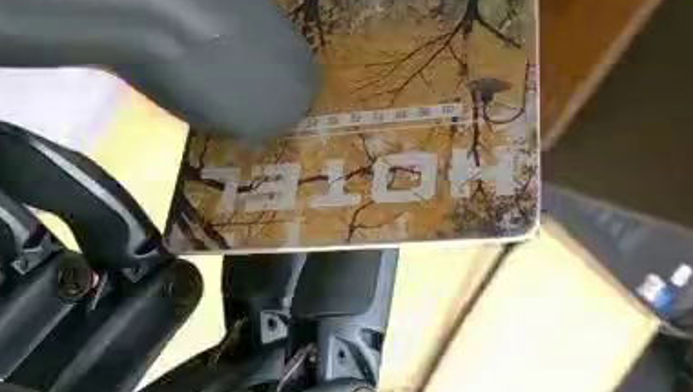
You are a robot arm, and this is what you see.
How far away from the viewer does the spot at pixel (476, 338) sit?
50 centimeters
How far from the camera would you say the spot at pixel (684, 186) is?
32 centimeters
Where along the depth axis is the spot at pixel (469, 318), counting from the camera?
49 centimeters
